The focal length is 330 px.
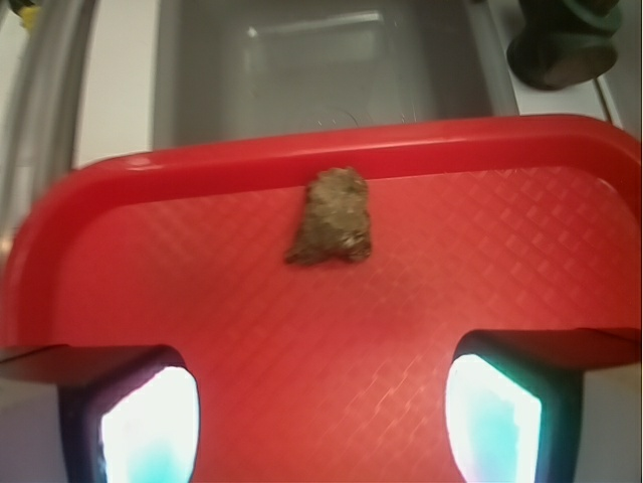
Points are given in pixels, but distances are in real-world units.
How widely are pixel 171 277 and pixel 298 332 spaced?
0.202 feet

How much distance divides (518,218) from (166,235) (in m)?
0.156

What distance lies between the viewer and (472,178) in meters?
0.144

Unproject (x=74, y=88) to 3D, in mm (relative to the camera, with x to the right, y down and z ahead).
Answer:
(-129, -89, 174)

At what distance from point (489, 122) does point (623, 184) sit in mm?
69

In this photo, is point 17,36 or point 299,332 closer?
point 299,332

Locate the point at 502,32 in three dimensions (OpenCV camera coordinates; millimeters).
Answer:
(102, -110, 159)

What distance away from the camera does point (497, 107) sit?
152 mm

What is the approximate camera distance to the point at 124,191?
0.148m

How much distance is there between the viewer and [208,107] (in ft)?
0.544

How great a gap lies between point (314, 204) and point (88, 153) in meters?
0.130

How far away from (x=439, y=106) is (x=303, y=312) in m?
0.116

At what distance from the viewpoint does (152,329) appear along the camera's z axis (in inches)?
5.61

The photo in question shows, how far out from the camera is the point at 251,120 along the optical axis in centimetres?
16.3

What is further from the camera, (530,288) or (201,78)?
(201,78)

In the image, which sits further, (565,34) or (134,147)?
(134,147)

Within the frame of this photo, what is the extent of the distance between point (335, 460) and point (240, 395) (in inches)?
1.79

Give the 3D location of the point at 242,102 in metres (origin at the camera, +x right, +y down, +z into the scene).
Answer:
(-0.032, -0.072, 0.165)

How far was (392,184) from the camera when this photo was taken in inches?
5.76

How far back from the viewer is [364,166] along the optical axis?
0.465ft

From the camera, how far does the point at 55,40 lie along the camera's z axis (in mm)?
180
